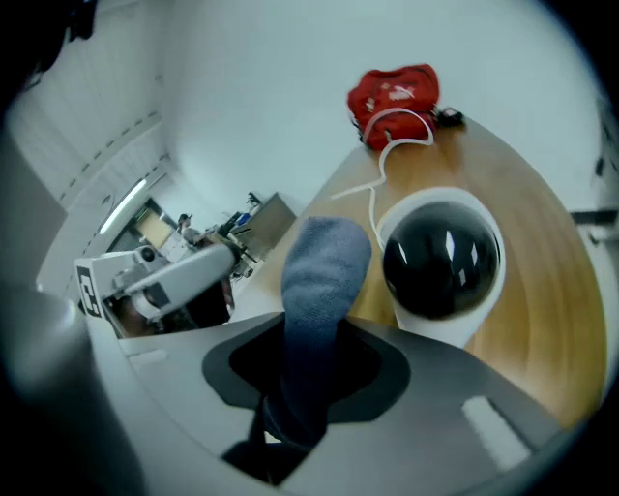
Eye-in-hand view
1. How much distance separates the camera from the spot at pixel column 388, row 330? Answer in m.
~0.069 m
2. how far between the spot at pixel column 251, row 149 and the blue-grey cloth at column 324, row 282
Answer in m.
~1.508 m
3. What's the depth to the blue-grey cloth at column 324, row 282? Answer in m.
~0.091 m
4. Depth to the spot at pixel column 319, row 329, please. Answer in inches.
~3.1 in
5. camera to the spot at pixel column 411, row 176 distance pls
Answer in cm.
~26.4 cm
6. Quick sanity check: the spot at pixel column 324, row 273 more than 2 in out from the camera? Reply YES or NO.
YES
